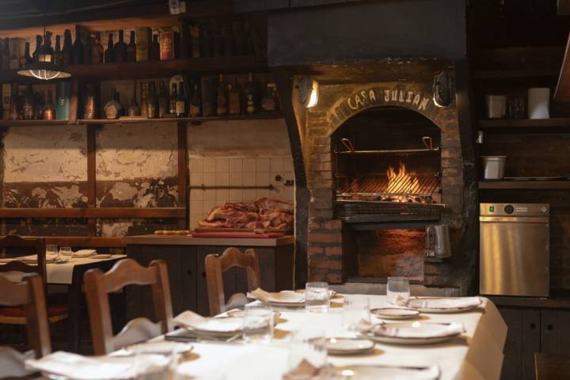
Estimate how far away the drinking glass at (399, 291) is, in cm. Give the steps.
Endpoints: (398, 276), (398, 305)
Actual span ≈ 12.8 cm
Span in the image = 305 - 276 = 29 px
Focal length ≈ 700 px
Distance = focal length × actual span / span in the image = 700 × 12.8 / 29 = 309.0 cm
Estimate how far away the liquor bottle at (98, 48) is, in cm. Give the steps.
Endpoints: (98, 32), (96, 64)
Actual span ≈ 30.3 cm
Span in the image = √((98 - 96)² + (64 - 32)²) = 32 px
Distance = focal length × actual span / span in the image = 700 × 30.3 / 32 = 662.8 cm
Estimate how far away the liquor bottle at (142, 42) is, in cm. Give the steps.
Endpoints: (143, 26), (143, 61)
Actual span ≈ 32.9 cm
Span in the image = 61 - 26 = 35 px
Distance = focal length × actual span / span in the image = 700 × 32.9 / 35 = 658.0 cm
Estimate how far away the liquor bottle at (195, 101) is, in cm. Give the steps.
Endpoints: (195, 82), (195, 116)
Actual span ≈ 32.1 cm
Span in the image = 116 - 82 = 34 px
Distance = focal length × actual span / span in the image = 700 × 32.1 / 34 = 660.9 cm
